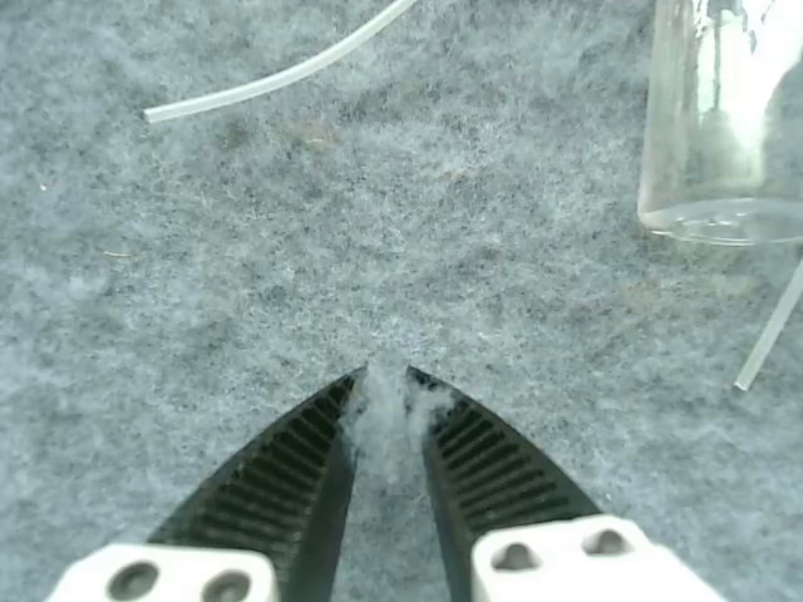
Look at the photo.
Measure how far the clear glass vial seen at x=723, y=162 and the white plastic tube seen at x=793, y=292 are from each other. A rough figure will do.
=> Just about 48 mm.
